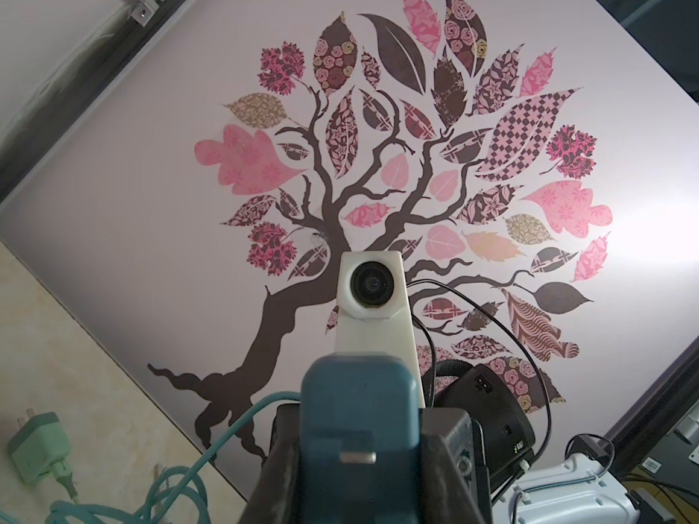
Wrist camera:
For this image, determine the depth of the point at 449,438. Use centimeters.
Estimated at 14.4 centimeters.

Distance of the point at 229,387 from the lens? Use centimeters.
The camera is 70.4 centimeters from the point at 229,387.

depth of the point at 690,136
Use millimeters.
656 millimeters or so.

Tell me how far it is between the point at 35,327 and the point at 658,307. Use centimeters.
Around 94.7 centimeters.

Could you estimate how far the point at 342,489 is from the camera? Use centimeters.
8.9 centimeters from the camera.

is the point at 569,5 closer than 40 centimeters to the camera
no

